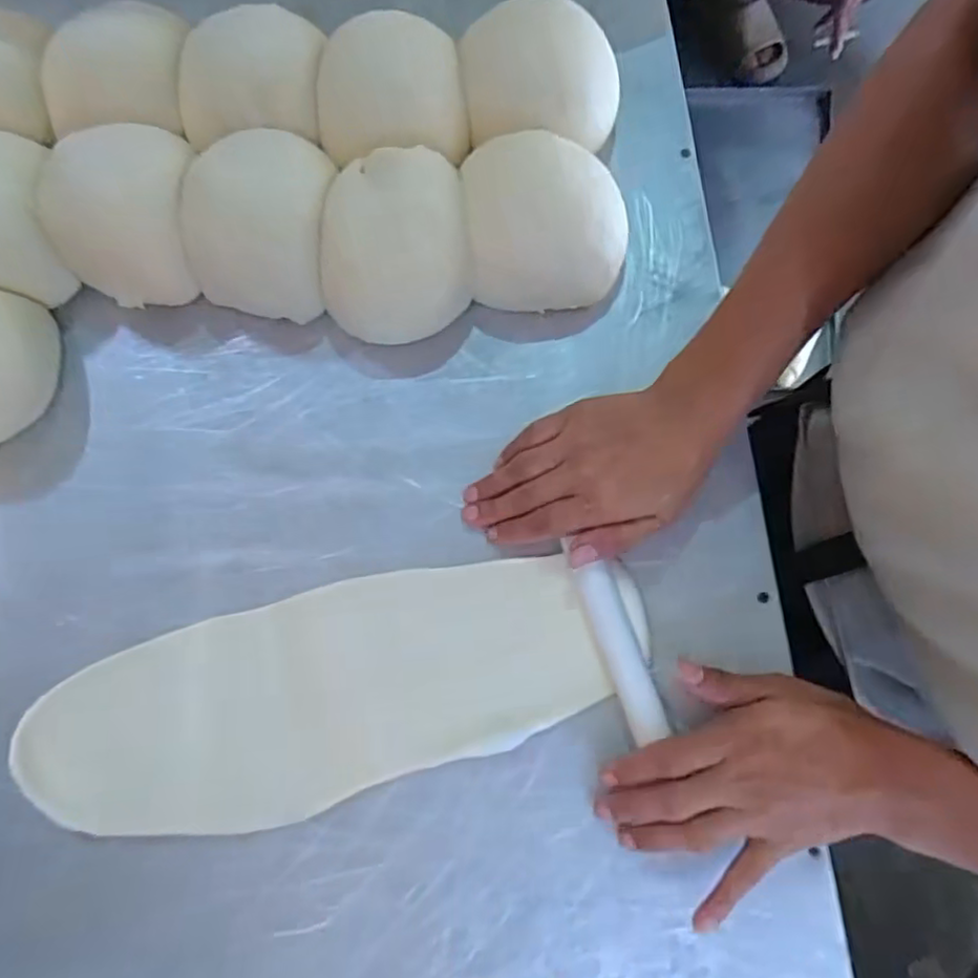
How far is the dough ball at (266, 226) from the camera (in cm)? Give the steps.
Edges: (261, 128), (261, 317)
Actual span ~ 12.8 cm
Span in pixels = 317 - 128 = 189 px
Focal length ~ 670 px
Distance from the camera = focal length * actual span / span in pixels = 670 * 12.8 / 189 = 45.4 cm
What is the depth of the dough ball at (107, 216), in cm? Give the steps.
Edges: (121, 124), (122, 306)
Actual span ~ 12.3 cm
Span in pixels = sqrt((122 - 121)**2 + (306 - 124)**2) = 182 px
Distance from the camera = focal length * actual span / span in pixels = 670 * 12.3 / 182 = 45.3 cm
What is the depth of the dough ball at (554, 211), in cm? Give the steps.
Edges: (543, 130), (543, 312)
Actual span ~ 12.2 cm
Span in pixels = 312 - 130 = 182 px
Distance from the camera = focal length * actual span / span in pixels = 670 * 12.2 / 182 = 44.9 cm
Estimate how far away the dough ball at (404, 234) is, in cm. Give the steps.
Edges: (392, 148), (392, 346)
Actual span ~ 13.2 cm
Span in pixels = 346 - 148 = 198 px
Distance from the camera = focal length * actual span / span in pixels = 670 * 13.2 / 198 = 44.7 cm
